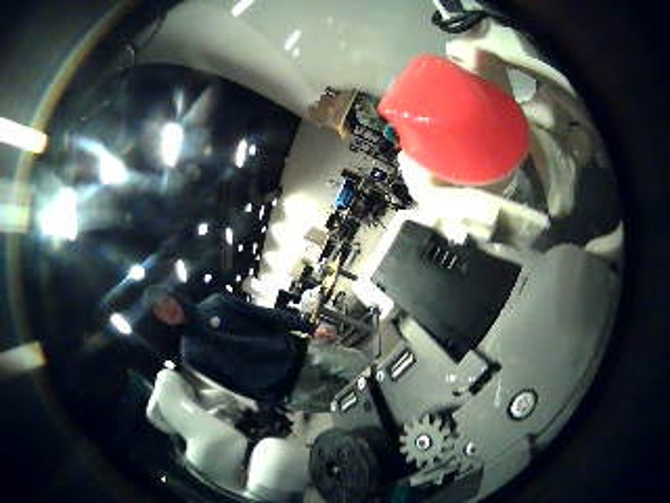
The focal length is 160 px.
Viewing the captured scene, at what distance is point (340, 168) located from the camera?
5171mm

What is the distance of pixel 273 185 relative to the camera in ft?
18.86

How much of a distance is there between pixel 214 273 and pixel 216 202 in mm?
2661

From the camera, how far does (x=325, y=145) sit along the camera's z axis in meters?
4.97

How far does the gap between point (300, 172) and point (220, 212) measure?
319.2 cm

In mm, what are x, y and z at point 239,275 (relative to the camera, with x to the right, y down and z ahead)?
(-4308, 1238, 6549)

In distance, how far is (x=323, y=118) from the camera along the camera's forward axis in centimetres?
151.5

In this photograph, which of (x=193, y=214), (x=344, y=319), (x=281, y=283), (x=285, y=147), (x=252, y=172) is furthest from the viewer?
(x=281, y=283)

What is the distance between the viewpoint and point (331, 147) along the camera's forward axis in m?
4.95

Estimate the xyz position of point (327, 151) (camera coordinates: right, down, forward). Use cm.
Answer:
(-22.1, -339.7, 504.3)

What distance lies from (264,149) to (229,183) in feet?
5.25

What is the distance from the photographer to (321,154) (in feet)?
16.82

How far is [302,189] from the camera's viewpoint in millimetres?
5847

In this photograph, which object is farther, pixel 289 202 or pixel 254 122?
pixel 289 202

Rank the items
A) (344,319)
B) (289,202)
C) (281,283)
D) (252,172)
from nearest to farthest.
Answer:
(344,319) < (252,172) < (289,202) < (281,283)

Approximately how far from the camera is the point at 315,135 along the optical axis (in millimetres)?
4904

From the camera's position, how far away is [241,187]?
4.27 meters

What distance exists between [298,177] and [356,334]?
561.2cm

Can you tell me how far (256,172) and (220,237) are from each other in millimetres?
2391

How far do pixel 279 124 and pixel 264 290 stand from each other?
733.3 centimetres

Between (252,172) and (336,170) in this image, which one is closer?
(252,172)

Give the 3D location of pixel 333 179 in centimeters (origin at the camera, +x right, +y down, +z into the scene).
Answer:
(0.0, -246.8, 536.5)

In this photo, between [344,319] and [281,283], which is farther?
[281,283]
